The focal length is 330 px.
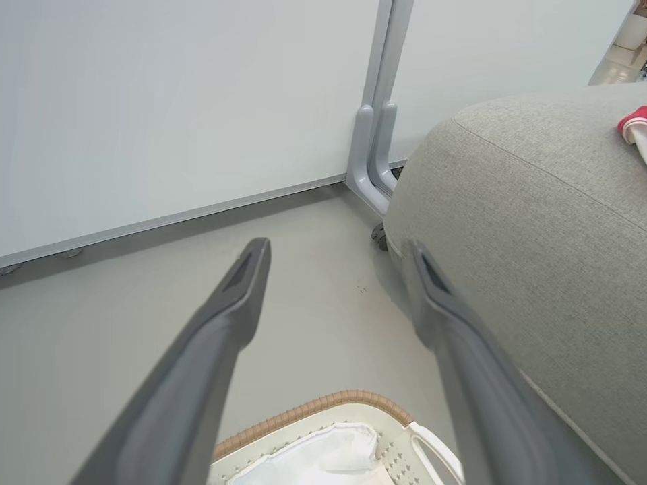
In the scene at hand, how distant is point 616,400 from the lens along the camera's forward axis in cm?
30.8

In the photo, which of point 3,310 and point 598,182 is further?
point 3,310

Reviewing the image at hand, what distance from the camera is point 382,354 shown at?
51.9 cm

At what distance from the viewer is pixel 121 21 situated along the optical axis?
0.371 m

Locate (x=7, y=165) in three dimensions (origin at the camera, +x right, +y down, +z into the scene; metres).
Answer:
(-0.395, -0.096, 0.398)

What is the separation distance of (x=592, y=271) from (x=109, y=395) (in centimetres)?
56.9

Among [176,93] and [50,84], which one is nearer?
[50,84]

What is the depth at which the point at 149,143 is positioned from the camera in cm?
47.7

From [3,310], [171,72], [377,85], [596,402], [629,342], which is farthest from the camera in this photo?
[377,85]

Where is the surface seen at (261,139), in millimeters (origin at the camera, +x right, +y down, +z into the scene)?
(-107, -181, 574)

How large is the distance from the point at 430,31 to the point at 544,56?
0.483m

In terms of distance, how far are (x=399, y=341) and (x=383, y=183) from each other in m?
0.359

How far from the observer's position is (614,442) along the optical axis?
0.320 meters

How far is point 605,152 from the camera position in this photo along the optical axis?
0.338 meters

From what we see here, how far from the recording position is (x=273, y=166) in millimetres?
625

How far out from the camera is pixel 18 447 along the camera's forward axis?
0.371m

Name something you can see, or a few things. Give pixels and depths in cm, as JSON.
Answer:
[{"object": "grey post", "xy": [376, 135], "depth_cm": 71.3}, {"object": "seat", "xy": [569, 236], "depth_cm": 31.7}]

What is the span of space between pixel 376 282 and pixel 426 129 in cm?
42.7
